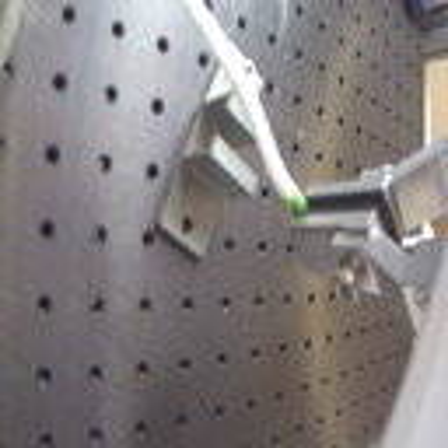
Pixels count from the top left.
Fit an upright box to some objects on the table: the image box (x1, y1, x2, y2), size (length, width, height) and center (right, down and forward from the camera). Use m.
1. gray metal bracket: [158, 66, 259, 259], [0.074, 0.031, 0.029], [-0.002, -0.024, 0.185] m

